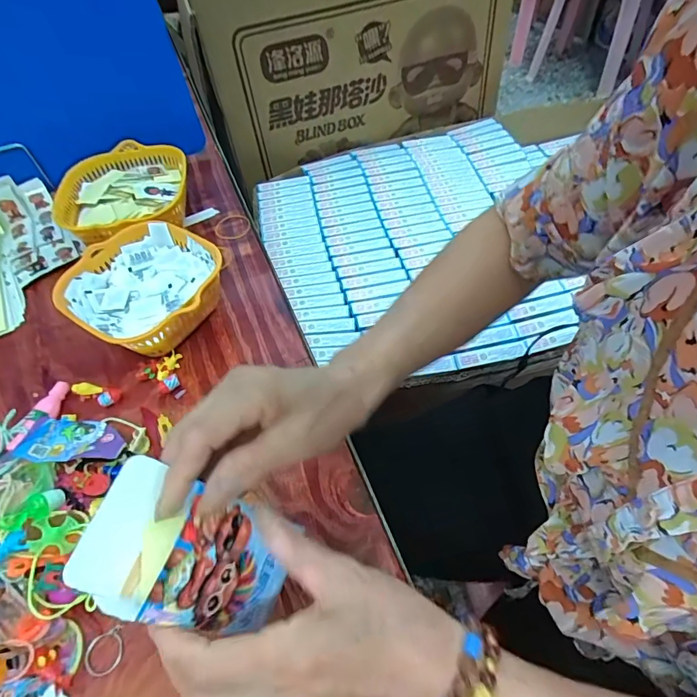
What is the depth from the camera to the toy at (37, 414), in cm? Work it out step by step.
Edge pixels: (69, 386), (7, 451)
True size across the view ≈ 8.1 cm
Apparent size = √((69 - 7)² + (451 - 386)²) = 90 px
Focal length ≈ 440 px
Distance from the camera = focal length · true size / apparent size = 440 · 8.1 / 90 = 39.6 cm
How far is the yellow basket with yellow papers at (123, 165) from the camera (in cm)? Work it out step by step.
Edge pixels: (54, 193), (186, 192)
True size across the view ≈ 15.7 cm
Apparent size = √((186 - 54)² + (193 - 192)²) = 132 px
Distance from the camera = focal length · true size / apparent size = 440 · 15.7 / 132 = 52.3 cm
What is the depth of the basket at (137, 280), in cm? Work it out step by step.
Edge pixels: (52, 290), (220, 290)
True size across the view ≈ 16.9 cm
Apparent size = 220 - 52 = 168 px
Distance from the camera = focal length · true size / apparent size = 440 · 16.9 / 168 = 44.3 cm
